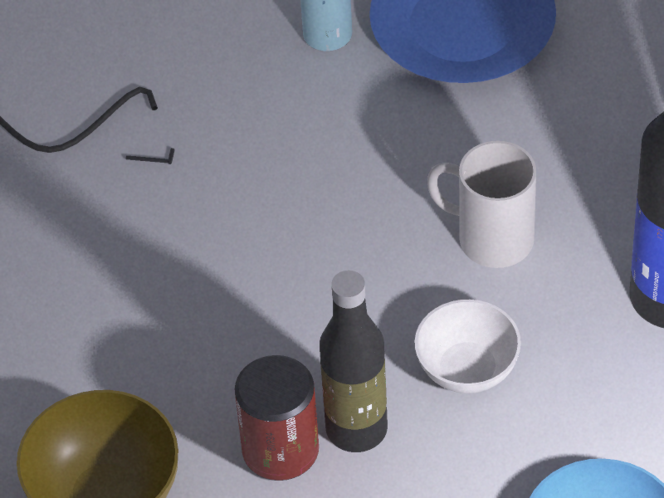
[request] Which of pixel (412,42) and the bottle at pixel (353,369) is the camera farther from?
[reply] pixel (412,42)
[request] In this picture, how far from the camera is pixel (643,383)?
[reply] 261 centimetres
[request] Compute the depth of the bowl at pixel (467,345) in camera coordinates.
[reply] 264 centimetres
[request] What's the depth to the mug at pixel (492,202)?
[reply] 261 centimetres
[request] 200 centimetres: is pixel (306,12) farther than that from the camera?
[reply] yes
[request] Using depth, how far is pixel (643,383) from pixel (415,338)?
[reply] 23 centimetres
